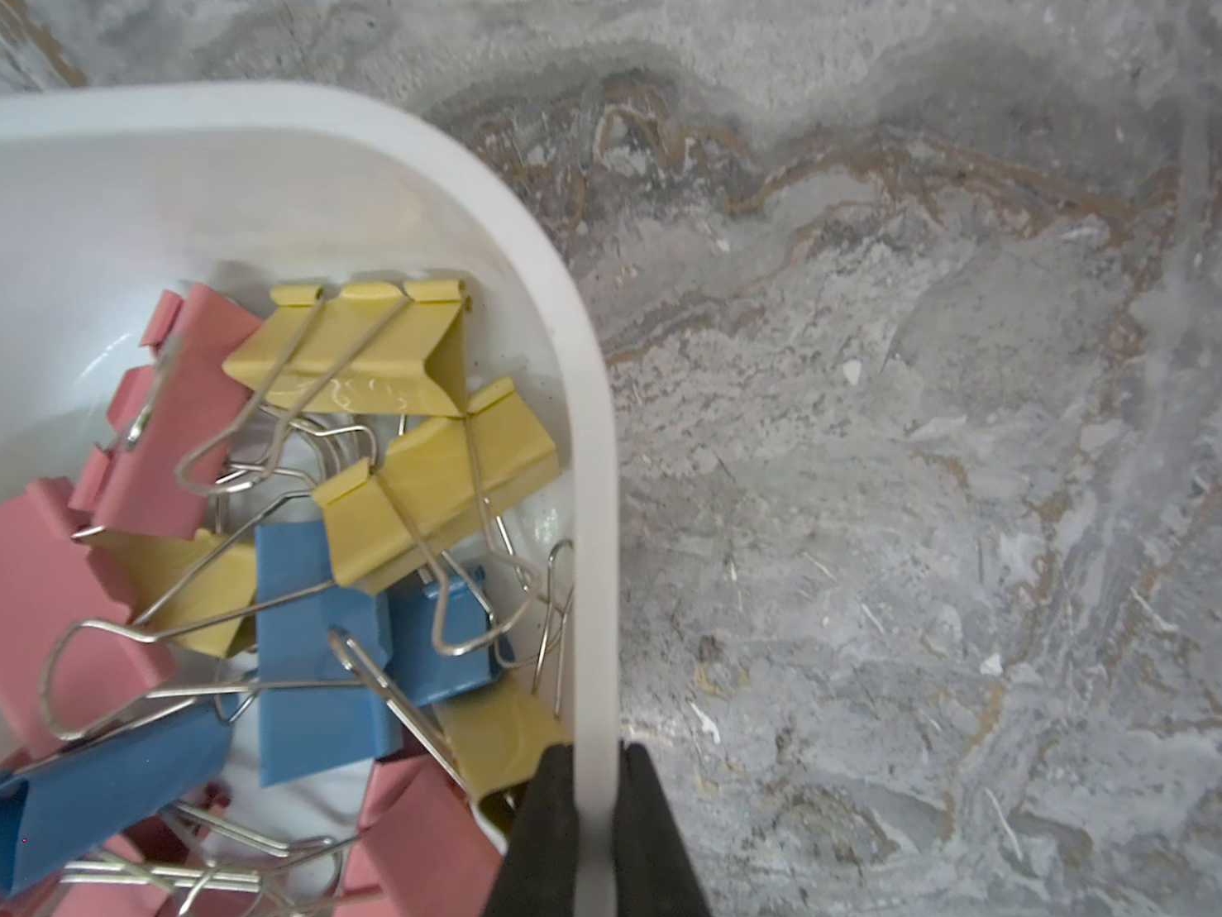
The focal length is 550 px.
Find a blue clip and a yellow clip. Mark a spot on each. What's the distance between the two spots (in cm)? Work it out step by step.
Blue clip: pixel (22, 819), depth ≈ 10.8 cm
Yellow clip: pixel (403, 374), depth ≈ 12.1 cm
Offset in the image plane ≈ 10.8 cm
Depth offset = 12.1 - 10.8 = 1.3 cm
Distance = √(offset in the image plane² + depth offset²) = √(10.8² + 1.3²) = 10.9 cm
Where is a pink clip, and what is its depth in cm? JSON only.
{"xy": [132, 499], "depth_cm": 12.2}
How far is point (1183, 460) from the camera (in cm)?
15.2
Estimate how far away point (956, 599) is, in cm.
15.5
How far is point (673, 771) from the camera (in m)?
0.159
